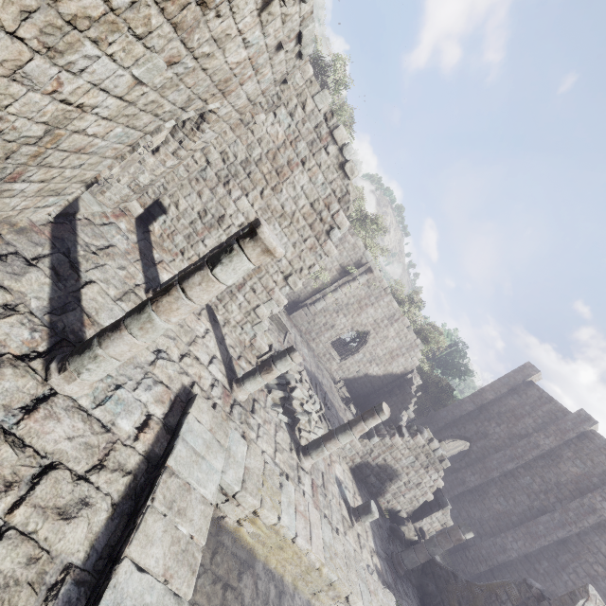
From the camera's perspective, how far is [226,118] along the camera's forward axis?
823 centimetres

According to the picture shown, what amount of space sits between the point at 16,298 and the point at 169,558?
4575mm

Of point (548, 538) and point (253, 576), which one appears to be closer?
point (253, 576)

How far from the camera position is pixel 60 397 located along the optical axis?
4523 mm

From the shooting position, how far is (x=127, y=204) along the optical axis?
9.29 meters

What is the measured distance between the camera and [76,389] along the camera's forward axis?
4.63 m

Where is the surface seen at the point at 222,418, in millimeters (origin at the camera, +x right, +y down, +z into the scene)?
(-2032, 2946, 7695)

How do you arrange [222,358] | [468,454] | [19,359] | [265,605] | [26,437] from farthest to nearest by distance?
[468,454], [222,358], [265,605], [19,359], [26,437]

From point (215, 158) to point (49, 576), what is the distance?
9.40 meters

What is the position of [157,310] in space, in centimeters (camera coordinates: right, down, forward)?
(-204, 10, 426)

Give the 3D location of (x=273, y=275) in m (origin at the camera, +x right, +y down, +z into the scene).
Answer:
(-1.06, -0.99, 10.79)

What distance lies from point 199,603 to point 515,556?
23.8 metres

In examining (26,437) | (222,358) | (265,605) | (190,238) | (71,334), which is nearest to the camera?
(26,437)

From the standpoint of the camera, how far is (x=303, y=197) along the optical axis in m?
10.0

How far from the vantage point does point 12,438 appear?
12.3ft

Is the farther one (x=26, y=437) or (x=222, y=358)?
(x=222, y=358)

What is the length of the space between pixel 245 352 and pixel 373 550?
8.78 m

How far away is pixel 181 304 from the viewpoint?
4238 mm

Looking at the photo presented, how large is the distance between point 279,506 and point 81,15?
8745 millimetres

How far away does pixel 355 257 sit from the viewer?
20531 millimetres

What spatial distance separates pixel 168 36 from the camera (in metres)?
4.02

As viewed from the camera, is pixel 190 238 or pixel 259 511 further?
pixel 190 238

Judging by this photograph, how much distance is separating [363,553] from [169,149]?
14.0 metres
